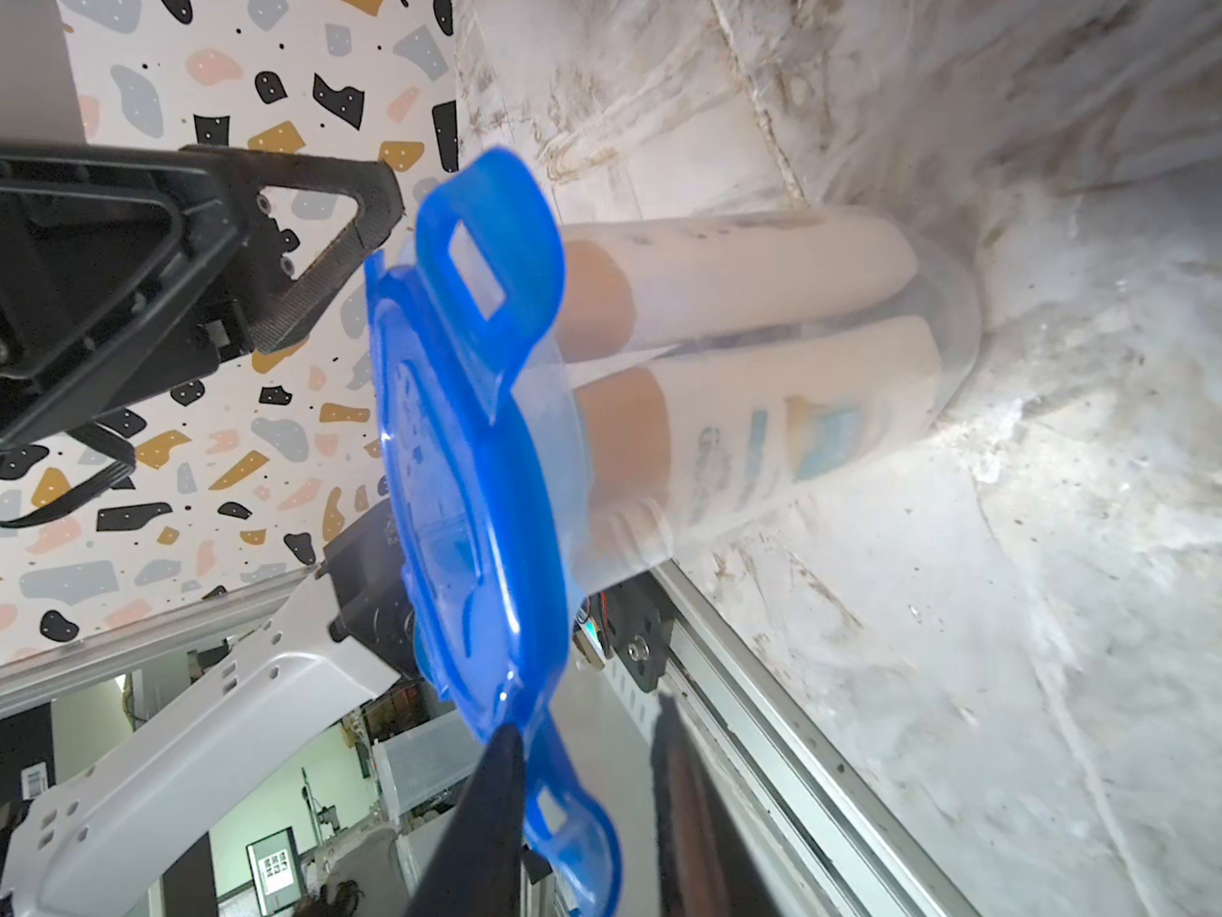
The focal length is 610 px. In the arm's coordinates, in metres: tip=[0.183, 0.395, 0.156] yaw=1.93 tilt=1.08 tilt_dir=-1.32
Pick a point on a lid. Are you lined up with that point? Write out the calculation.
Lid: pixel (465, 307)
Going straight down, the gripper lands at: (1067, 524)
Offset right in the image ~ -0.018 m
Offset up in the image ~ 0.063 m
Image right, in the arm's axes = (cos(yaw), sin(yaw)) = (cos(1.93), sin(1.93)) = (-0.352, 0.936)
Image up, in the arm's axes = (-sin(yaw), cos(yaw)) = (-0.936, -0.352)
Move = offset right * image right + offset up * image up = -0.018 * (-0.352, 0.936) + 0.063 * (-0.936, -0.352) = (-0.053, -0.039) m
Target = tip + move = (0.183, 0.395) + (-0.053, -0.039) = (0.130, 0.356) m
Length of the move = sqrt((-0.053)**2 + (-0.039)**2) = 0.066 m
Lined up (within 0.02 m)? 0.066 >= 0.02, so no
